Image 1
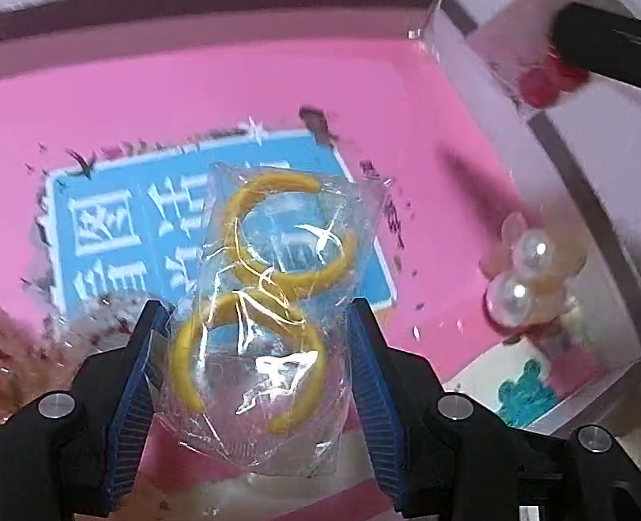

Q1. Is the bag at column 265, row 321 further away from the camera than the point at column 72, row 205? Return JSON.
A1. {"estimate": false}

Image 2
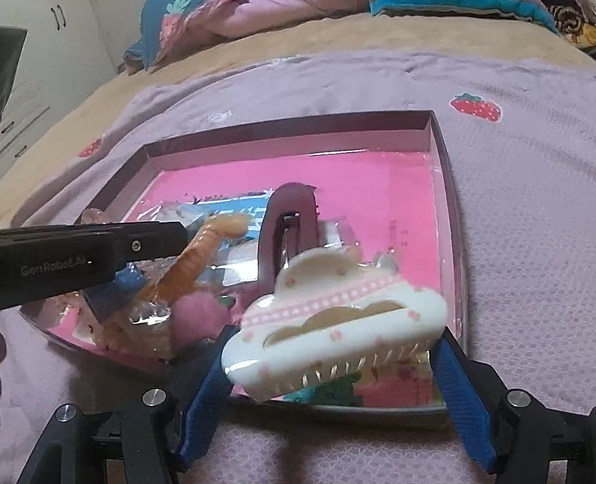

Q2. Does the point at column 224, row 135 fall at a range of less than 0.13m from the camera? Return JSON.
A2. {"estimate": false}

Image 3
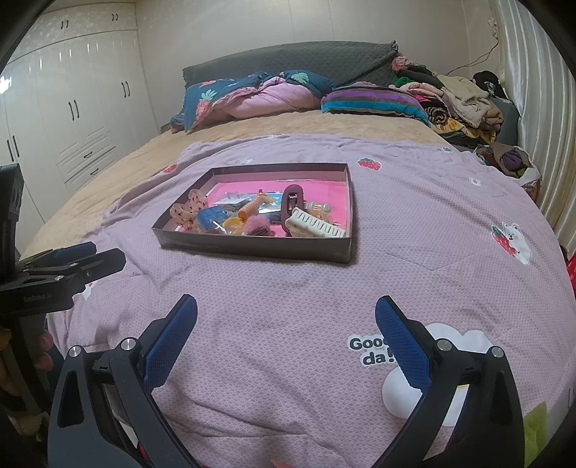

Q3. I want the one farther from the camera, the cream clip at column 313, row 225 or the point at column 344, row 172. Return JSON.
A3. {"estimate": "point at column 344, row 172"}

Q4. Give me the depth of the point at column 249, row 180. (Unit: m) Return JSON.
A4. {"estimate_m": 0.475}

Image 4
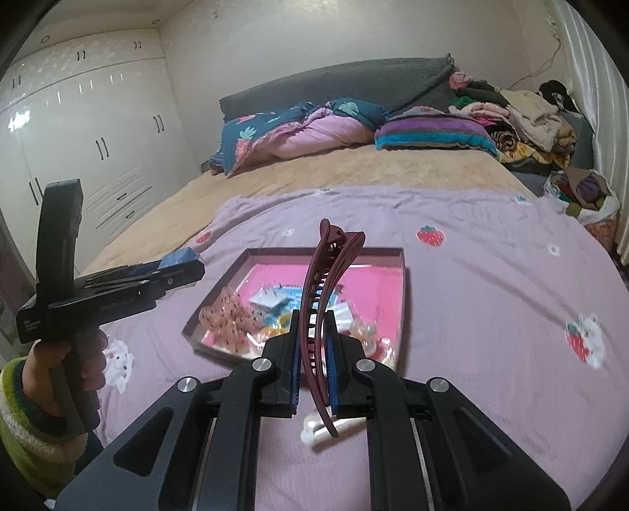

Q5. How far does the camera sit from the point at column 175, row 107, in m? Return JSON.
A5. {"estimate_m": 2.136}

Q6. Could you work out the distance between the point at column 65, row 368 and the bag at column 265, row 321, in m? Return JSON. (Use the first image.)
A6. {"estimate_m": 0.066}

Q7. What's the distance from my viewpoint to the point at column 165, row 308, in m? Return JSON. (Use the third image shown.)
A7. {"estimate_m": 0.235}

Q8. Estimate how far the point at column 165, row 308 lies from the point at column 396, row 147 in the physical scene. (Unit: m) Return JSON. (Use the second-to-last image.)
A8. {"estimate_m": 0.685}

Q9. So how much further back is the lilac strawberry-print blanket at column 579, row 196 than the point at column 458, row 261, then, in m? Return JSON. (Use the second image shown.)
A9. {"estimate_m": 0.036}

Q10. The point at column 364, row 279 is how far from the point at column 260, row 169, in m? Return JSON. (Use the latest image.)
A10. {"estimate_m": 1.100}

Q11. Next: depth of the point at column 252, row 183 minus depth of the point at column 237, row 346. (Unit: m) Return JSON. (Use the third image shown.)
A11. {"estimate_m": 0.270}

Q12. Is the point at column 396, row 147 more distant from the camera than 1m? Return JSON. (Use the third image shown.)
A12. {"estimate": false}

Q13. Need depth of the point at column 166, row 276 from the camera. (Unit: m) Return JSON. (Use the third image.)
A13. {"estimate_m": 0.277}

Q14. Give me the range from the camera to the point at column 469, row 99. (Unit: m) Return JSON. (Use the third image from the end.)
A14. {"estimate_m": 0.310}

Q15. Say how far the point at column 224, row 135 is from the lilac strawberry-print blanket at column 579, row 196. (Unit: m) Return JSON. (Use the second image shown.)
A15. {"estimate_m": 0.316}

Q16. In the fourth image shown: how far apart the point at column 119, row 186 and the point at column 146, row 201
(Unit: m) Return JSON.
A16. {"estimate_m": 0.371}

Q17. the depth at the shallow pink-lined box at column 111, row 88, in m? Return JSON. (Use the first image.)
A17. {"estimate_m": 0.195}

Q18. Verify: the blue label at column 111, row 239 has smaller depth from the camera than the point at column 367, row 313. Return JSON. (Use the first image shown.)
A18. {"estimate": false}

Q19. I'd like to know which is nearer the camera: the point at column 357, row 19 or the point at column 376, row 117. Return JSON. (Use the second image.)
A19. {"estimate": "point at column 376, row 117"}

